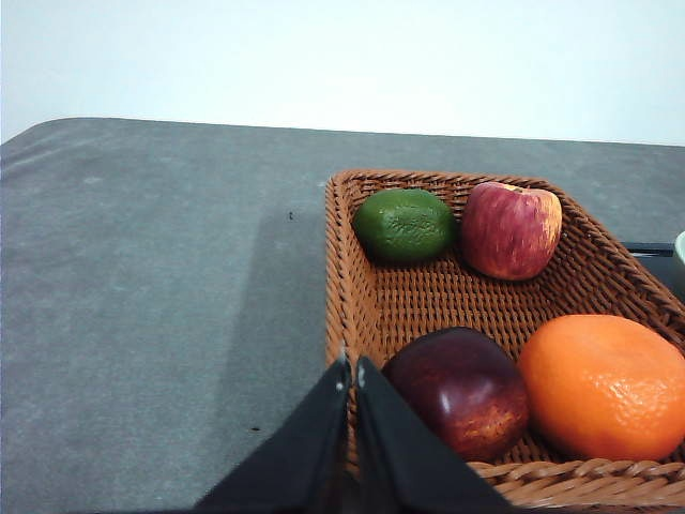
Query: Give the pixel coordinates of the dark purple-red fruit.
Result: (459,391)
Query: Give a pixel on a red apple, and its distance along the optical axis in mm.
Result: (511,229), 339 millimeters
Query: Give a pixel on the green lime-like fruit, and its distance along the optical axis in mm.
Result: (406,225), 356 millimeters
